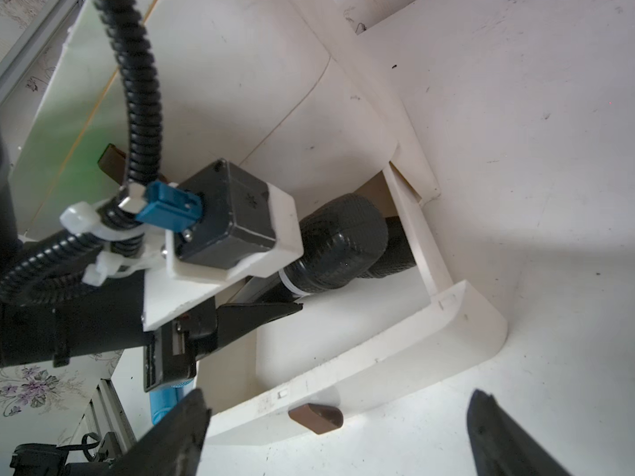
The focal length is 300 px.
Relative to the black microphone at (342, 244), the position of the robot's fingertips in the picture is lower.
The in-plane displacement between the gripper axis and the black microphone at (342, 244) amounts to 4 millimeters right and 11 millimeters up.
